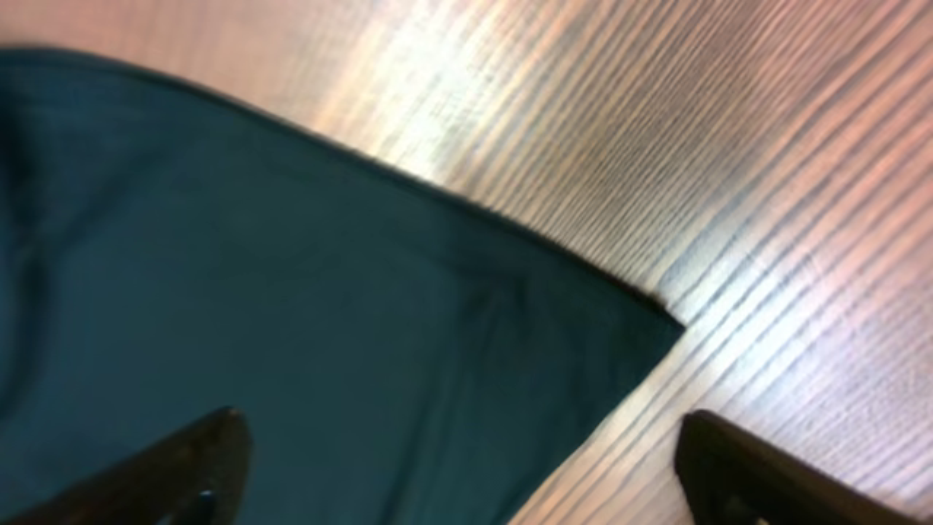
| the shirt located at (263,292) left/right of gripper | left |
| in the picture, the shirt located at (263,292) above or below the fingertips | above |
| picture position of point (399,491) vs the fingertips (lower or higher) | lower |
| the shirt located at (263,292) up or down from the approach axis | down |
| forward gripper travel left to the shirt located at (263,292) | 15 centimeters |
